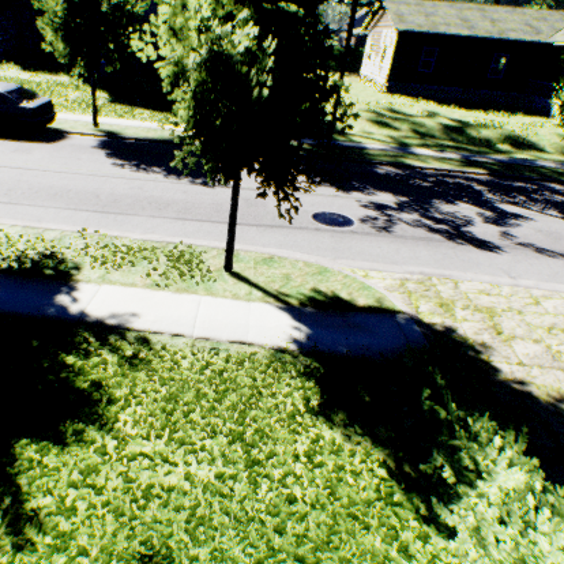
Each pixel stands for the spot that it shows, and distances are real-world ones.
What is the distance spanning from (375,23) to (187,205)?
3536 centimetres

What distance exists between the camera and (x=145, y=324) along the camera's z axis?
6538 mm

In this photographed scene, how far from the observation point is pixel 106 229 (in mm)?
9406

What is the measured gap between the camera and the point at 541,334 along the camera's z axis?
8119 mm

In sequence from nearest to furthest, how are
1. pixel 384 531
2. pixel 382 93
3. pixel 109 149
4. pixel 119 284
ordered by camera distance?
pixel 384 531 → pixel 119 284 → pixel 109 149 → pixel 382 93

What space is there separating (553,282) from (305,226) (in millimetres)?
5366

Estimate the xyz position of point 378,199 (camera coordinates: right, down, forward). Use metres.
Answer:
(2.79, -2.54, 13.61)

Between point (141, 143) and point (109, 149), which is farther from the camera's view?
point (141, 143)

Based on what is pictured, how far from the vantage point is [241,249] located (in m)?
9.20

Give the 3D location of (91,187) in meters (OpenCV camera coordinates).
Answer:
(-5.37, -2.67, 11.50)

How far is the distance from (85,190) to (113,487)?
9327 millimetres

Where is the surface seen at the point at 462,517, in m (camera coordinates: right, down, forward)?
(1.64, 2.18, 4.45)

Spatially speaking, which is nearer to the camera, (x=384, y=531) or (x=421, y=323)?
(x=384, y=531)

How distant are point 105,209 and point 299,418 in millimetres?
7620

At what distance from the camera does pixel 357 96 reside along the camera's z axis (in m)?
30.2

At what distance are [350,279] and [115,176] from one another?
805 cm

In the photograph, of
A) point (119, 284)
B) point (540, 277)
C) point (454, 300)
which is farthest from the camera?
point (540, 277)

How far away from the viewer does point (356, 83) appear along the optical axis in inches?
1563

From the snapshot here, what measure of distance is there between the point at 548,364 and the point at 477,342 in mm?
1001

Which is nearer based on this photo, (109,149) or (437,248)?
(437,248)

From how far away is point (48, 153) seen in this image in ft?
44.9

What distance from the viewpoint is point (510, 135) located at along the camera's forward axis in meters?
24.2

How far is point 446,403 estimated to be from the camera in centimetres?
540
